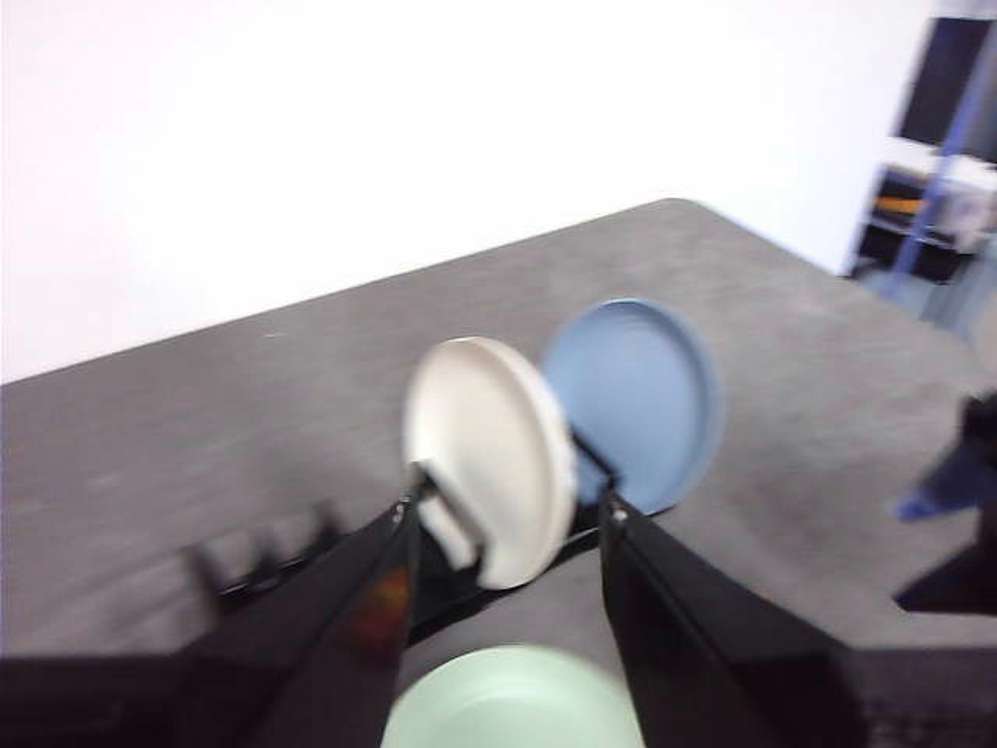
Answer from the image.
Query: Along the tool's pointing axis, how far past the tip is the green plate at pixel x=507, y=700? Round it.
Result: Along the gripper's pointing direction, the green plate at pixel x=507, y=700 lies ahead of the fingertips by 0.29 m.
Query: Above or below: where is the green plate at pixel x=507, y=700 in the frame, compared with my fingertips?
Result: In the frame, the green plate at pixel x=507, y=700 is below the fingertips.
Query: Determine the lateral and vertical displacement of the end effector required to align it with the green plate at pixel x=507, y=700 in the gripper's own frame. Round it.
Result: Getting the TCP in line with the green plate at pixel x=507, y=700 takes 0.00 m left and 0.33 m down.
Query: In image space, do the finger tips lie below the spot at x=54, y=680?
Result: No.
